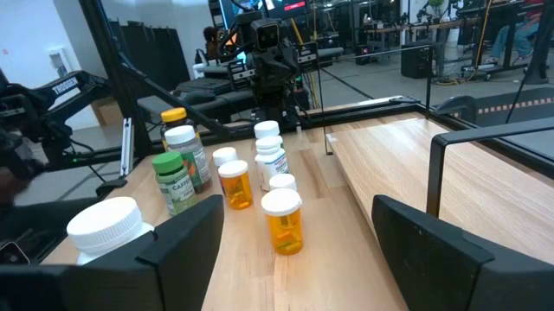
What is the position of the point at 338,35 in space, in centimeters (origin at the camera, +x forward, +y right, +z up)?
(416.5, 95.0, 181.4)

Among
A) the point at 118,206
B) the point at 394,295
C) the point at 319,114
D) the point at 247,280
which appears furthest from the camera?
the point at 319,114

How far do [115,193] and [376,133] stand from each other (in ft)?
1.73

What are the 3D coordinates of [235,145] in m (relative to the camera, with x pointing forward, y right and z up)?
(0.709, -0.099, 0.030)

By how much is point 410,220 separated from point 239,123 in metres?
0.79

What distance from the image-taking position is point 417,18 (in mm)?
3819

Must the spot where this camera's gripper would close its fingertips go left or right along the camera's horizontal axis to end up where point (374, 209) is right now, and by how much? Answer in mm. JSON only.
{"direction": "right", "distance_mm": 27}

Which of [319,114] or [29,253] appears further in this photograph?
[319,114]

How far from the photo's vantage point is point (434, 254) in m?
0.07

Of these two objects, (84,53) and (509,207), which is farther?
(84,53)

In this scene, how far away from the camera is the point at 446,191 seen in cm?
31.8

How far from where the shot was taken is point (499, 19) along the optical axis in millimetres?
3381

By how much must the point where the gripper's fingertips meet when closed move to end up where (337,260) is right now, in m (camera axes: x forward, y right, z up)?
(0.202, 0.058, -0.096)

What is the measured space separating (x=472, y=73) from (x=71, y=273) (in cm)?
454.2

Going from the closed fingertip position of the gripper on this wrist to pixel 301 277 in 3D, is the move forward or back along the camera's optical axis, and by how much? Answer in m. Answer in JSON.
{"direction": "forward", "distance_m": 0.188}

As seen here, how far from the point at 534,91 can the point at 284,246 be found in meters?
3.96

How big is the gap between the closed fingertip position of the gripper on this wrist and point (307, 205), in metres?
0.32

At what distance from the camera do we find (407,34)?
4.00 m

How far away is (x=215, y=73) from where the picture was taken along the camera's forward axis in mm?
1266

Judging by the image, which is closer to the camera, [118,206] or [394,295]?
[118,206]

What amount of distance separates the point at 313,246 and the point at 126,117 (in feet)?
1.98

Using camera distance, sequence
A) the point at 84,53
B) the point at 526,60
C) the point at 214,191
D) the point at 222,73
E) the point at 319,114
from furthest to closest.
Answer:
the point at 84,53 > the point at 526,60 > the point at 222,73 > the point at 319,114 > the point at 214,191

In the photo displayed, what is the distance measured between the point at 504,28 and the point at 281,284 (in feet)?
14.83

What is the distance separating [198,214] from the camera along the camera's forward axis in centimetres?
8.5

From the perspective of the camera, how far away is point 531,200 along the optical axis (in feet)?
0.92

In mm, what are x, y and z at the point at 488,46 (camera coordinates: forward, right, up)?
(3535, 2719, 1417)

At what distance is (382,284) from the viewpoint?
0.27m
